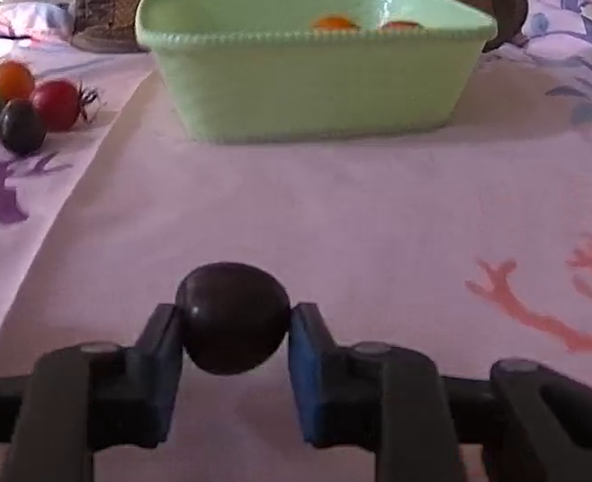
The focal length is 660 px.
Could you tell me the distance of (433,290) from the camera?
0.21 meters

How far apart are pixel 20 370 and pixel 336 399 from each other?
10.9 cm

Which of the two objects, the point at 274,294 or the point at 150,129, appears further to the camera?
the point at 150,129

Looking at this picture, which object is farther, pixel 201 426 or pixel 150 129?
pixel 150 129

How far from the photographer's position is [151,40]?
0.874 ft

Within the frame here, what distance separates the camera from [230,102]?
0.28 m

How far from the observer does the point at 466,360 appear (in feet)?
0.59

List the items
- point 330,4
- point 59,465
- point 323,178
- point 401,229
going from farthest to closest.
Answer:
1. point 330,4
2. point 323,178
3. point 401,229
4. point 59,465

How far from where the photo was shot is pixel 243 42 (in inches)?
10.25

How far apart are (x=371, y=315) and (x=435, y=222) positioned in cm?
5.8

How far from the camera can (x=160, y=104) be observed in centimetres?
35.2

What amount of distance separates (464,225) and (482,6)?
32.9 cm

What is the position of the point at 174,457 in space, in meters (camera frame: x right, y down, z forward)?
(-0.028, 0.052, 0.152)

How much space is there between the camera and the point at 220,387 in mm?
173

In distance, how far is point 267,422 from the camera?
0.16 metres

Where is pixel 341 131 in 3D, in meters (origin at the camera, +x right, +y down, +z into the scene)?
(0.021, -0.050, 0.304)

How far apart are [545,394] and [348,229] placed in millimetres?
157

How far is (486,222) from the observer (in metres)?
0.24

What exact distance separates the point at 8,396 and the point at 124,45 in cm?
43.5

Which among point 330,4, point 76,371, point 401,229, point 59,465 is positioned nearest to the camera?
point 59,465

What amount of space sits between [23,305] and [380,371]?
0.439 feet

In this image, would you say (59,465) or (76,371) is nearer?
(59,465)

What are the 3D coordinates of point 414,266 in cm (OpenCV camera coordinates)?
(3.9, 0.9, 21.9)
